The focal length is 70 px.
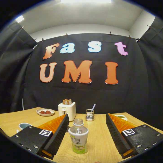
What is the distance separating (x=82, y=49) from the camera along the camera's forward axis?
36.80 inches

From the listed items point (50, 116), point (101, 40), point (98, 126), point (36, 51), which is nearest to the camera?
point (98, 126)

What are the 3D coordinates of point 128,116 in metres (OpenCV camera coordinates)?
(0.430, 0.375, 0.508)

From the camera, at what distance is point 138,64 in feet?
2.44

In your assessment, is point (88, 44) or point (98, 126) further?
point (88, 44)

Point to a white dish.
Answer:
[122, 117]

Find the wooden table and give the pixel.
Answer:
(99, 140)

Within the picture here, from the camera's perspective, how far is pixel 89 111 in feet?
2.05

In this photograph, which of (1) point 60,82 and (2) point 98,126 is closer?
(2) point 98,126

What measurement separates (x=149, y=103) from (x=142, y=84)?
1.017ft

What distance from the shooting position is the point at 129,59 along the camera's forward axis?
0.79 meters

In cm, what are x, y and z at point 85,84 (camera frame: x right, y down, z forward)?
(4.2, 4.0, 80.0)

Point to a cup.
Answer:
(24,125)

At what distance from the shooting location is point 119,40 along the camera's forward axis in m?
0.91

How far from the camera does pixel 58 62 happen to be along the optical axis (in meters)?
0.94

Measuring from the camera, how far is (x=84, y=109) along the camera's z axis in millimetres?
749

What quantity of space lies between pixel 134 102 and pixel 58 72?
100.0 centimetres

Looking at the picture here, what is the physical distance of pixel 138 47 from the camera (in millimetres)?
824

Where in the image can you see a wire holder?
[90, 114]

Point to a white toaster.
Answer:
[67,110]

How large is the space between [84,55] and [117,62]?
1.423ft

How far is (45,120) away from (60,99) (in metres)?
0.38

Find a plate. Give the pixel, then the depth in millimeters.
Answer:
[45, 112], 637 millimeters
